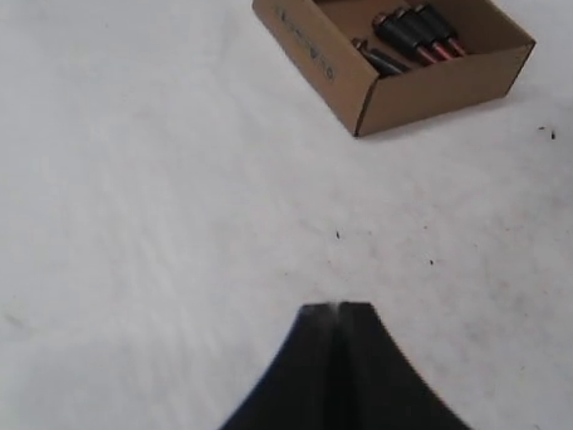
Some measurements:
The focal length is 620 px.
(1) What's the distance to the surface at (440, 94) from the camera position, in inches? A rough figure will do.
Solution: 16 in.
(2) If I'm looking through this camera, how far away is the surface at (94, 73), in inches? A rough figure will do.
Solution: 16 in.
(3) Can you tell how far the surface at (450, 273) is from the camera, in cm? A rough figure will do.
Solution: 34 cm.
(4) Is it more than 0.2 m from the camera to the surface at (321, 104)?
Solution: Yes.
